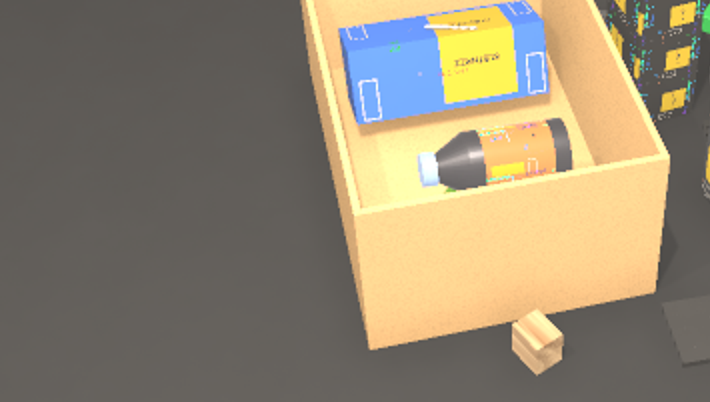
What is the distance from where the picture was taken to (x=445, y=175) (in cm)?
114.7

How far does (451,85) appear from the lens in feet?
4.279

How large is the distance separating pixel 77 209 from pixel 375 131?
0.296 metres

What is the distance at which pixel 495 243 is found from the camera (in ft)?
3.559

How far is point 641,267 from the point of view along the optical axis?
1.141 metres

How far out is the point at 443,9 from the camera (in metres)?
1.378

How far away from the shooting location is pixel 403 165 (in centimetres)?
130.5

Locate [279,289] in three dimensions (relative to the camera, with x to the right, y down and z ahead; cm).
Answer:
(-6.7, 7.9, 121.3)

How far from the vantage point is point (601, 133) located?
123.5 cm

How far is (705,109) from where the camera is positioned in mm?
1329

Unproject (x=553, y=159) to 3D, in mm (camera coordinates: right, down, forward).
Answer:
(172, -36, 1140)

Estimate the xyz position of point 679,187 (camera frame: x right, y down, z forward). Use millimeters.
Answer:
(314, -12, 1256)

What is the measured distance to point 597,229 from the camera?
43.08 inches
